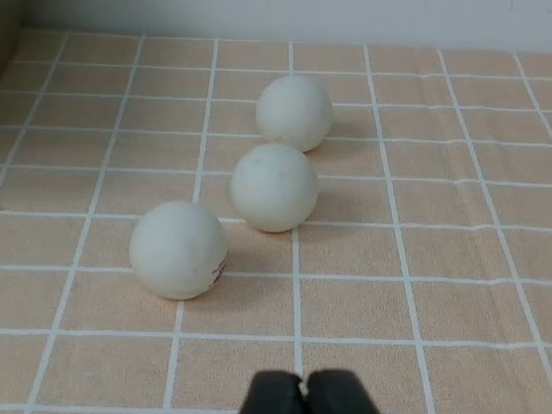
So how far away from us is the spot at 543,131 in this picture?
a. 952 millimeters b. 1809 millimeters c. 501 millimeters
c
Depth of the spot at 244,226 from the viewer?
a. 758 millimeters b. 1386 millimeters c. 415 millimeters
c
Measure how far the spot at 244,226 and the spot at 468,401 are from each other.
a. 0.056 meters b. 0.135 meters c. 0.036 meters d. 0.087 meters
b
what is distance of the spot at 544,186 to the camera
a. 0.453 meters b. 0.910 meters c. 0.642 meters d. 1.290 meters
a
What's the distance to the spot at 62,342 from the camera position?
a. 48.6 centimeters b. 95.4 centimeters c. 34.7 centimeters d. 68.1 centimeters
c
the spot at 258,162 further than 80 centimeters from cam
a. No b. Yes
a
